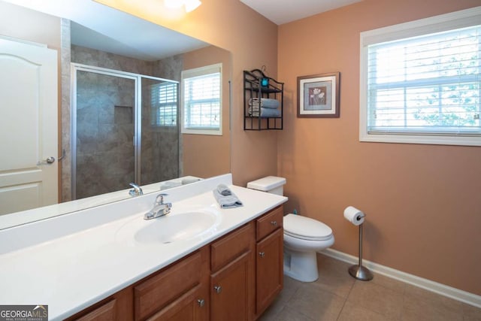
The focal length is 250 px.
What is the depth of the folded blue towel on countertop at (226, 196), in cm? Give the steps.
Edge pixels: (218, 186), (236, 207)
Real span ≈ 18.4 cm
Span in pixels = √((236 − 218)² + (207 − 186)²) = 28 px
Depth = focal length × real span ÷ span in pixels = 250 × 18.4 ÷ 28 = 164.3 cm
